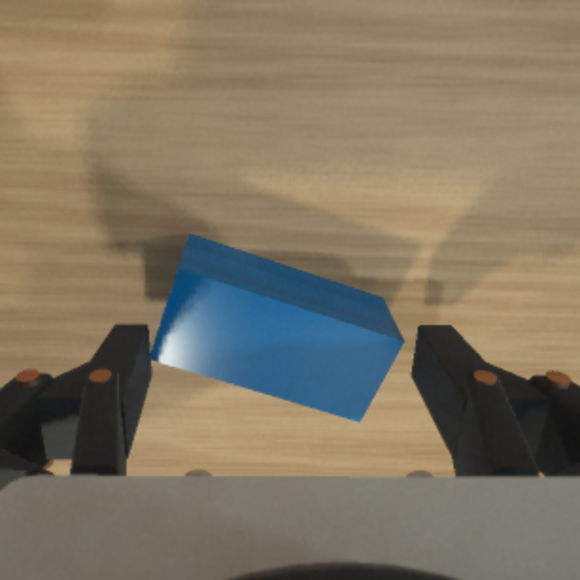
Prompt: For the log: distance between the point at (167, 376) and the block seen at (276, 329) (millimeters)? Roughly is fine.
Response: 51 millimeters

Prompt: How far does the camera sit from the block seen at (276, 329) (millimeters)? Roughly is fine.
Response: 134 millimeters

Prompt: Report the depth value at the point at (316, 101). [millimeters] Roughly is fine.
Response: 134 millimeters

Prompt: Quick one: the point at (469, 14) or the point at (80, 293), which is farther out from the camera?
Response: the point at (80, 293)

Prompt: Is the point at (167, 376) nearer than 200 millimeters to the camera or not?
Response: yes

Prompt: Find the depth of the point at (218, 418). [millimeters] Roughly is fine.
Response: 175 millimeters

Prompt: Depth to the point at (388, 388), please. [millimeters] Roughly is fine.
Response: 174 millimeters

